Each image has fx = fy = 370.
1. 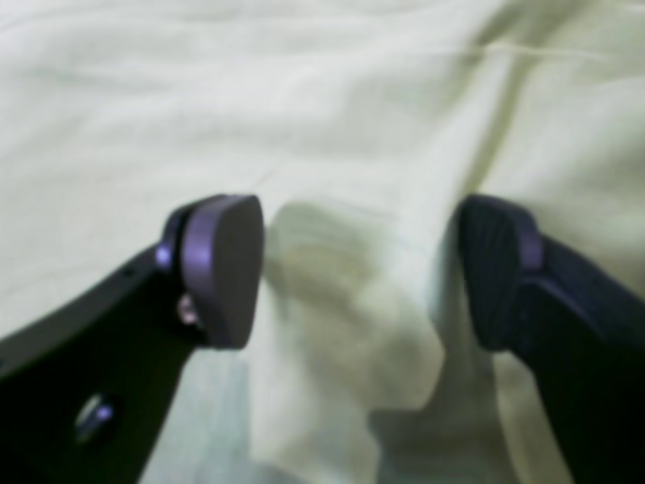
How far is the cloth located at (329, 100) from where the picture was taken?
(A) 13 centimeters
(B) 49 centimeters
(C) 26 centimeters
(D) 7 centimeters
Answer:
A
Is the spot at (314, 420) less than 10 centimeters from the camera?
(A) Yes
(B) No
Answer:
B
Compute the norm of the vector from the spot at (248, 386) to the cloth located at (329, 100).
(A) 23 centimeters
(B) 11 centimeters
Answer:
B
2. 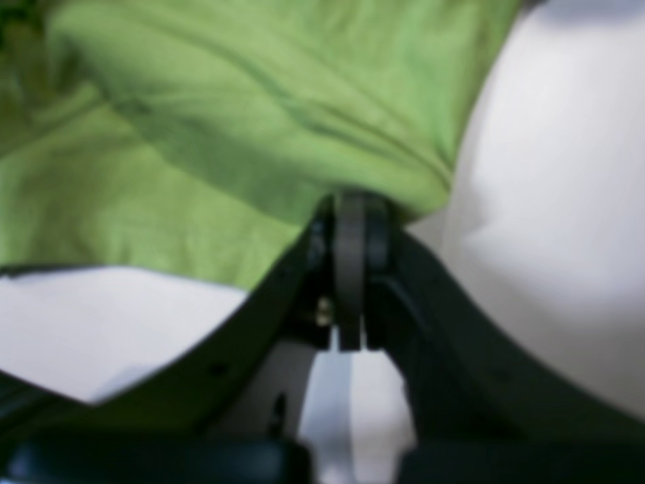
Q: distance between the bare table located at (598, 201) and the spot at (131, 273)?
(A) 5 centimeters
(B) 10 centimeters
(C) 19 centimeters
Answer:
C
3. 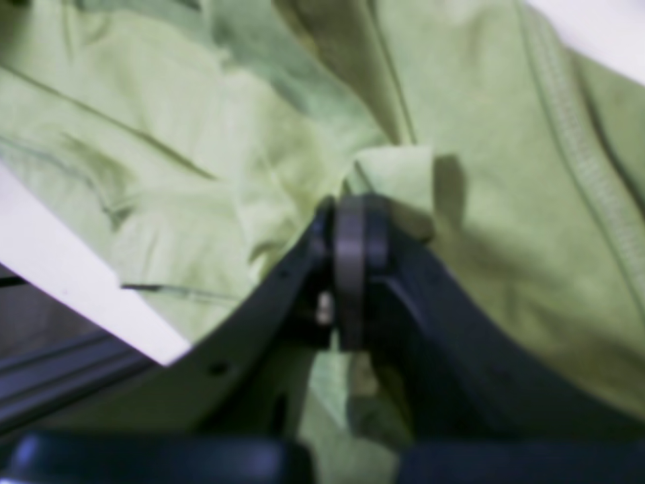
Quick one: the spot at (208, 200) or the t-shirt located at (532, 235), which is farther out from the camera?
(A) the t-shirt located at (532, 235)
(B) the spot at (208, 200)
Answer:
B
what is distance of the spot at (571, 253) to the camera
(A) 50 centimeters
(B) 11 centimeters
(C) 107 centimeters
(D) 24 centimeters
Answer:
B
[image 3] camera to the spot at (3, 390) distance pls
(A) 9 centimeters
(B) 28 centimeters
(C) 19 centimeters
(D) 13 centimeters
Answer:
B
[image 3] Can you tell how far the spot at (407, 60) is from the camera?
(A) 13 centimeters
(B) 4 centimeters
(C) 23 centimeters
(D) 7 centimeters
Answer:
A
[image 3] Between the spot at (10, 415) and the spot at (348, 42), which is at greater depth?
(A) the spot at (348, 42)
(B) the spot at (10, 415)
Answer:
B
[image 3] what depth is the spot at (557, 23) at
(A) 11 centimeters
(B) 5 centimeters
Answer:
A
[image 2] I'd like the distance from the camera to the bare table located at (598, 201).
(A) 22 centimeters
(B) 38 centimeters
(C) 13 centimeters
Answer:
C
